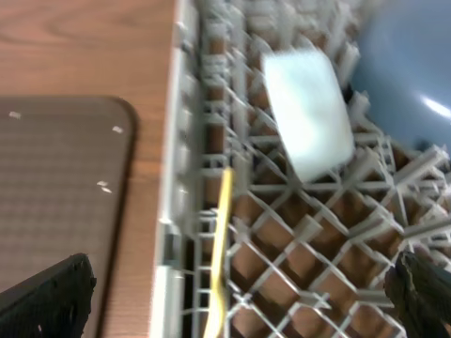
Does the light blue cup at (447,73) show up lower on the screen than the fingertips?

no

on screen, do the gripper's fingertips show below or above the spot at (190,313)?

above

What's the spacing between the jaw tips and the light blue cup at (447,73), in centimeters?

26.1

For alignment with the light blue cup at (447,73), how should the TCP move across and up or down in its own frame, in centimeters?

right: 17.5; up: 3.8

